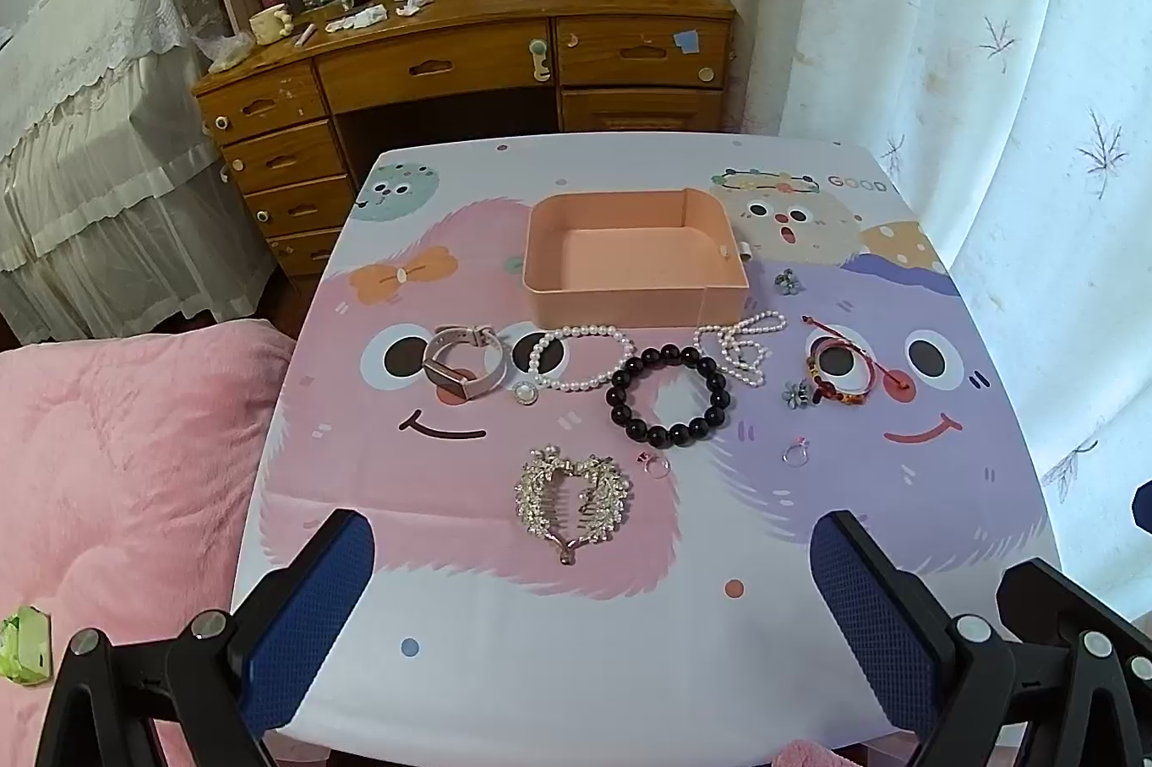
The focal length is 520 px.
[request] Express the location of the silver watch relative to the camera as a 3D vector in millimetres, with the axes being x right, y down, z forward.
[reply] [-100, -7, 418]
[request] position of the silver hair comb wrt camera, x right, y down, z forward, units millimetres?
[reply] [-8, 86, 349]
